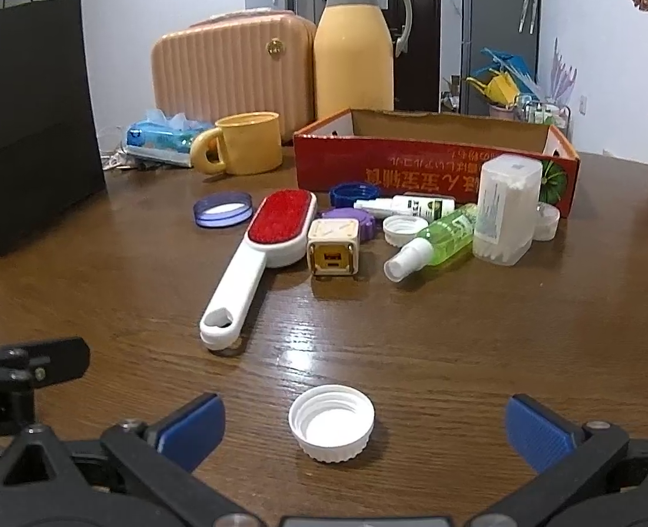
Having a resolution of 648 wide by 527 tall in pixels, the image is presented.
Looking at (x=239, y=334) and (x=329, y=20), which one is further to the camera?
(x=329, y=20)

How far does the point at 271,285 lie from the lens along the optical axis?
0.349 meters

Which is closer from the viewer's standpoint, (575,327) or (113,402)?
(113,402)

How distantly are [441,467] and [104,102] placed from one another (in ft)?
12.480

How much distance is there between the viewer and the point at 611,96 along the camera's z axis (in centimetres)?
136.4

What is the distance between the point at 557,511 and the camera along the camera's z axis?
0.054 m

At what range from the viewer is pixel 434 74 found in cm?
438.0

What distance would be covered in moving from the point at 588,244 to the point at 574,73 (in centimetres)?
199.8

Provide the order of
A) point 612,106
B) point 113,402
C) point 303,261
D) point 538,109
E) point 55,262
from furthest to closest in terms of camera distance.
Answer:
point 538,109
point 612,106
point 55,262
point 303,261
point 113,402

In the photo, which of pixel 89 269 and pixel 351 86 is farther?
pixel 351 86

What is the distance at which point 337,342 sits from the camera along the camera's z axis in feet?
0.921

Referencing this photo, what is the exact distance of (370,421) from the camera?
0.653 feet

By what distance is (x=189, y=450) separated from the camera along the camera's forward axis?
10.1 cm

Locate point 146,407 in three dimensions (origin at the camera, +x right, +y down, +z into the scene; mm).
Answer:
(-107, 83, 236)

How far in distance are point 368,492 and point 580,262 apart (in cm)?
29.4

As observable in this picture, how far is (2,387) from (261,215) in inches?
12.32

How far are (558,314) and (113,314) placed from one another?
34.6 centimetres

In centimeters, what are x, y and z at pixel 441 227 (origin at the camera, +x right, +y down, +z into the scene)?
(9.6, -3.0, 35.4)

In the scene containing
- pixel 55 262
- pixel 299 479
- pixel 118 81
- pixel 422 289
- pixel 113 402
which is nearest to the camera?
pixel 299 479

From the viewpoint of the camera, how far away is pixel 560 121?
1.883m

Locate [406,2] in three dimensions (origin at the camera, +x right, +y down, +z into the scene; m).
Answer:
(0.128, -0.446, 0.640)

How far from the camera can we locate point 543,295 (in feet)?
1.018

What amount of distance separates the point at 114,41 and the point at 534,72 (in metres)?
3.193
